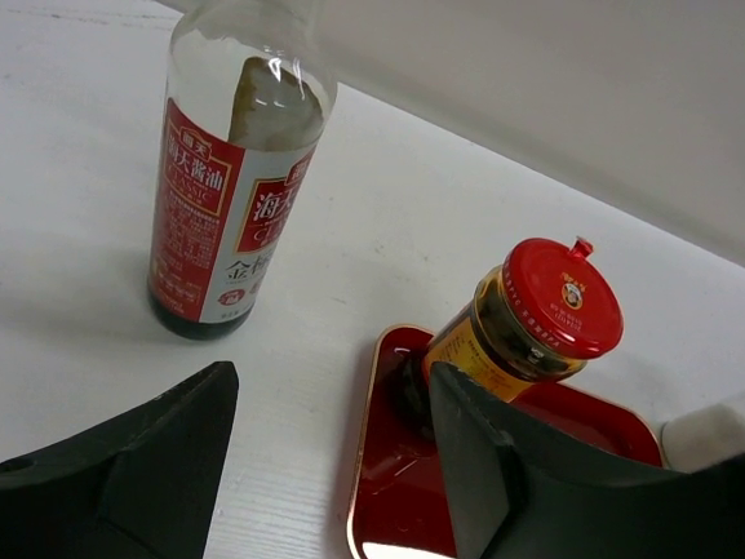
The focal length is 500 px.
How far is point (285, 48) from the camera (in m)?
0.179
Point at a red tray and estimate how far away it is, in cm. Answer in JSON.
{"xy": [389, 517], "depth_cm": 28.9}
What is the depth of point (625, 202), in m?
0.622
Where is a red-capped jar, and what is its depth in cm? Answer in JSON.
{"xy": [531, 323], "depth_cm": 22.2}
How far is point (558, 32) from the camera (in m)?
0.477
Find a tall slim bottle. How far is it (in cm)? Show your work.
Pixel: (234, 194)
Edges: (160, 156), (308, 169)
Span in pixels = sqrt((308 - 160)^2 + (169 - 156)^2) = 149 px
Real span ≈ 6.1 cm
Distance from the camera = focal length * real span / span in pixels = 500 * 6.1 / 149 = 20.5 cm
